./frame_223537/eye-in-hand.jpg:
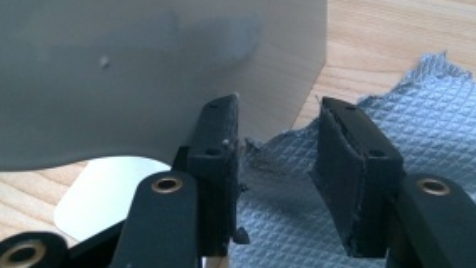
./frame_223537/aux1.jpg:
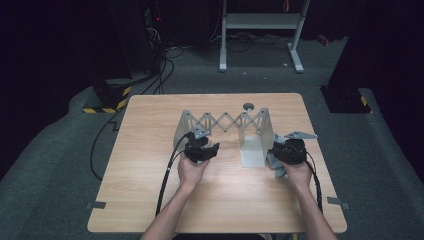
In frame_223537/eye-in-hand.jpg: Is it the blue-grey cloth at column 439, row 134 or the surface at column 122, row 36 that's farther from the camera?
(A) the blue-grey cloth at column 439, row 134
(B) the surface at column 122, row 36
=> (A)
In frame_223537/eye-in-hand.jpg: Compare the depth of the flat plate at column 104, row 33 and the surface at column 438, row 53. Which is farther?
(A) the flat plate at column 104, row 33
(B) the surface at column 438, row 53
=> (B)
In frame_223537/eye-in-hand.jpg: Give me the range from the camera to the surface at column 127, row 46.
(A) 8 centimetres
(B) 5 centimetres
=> (A)
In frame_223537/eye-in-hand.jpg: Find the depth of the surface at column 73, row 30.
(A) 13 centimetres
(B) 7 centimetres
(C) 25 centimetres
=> (B)
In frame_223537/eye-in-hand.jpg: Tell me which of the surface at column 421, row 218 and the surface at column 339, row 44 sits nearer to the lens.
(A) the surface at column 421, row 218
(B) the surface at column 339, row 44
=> (A)
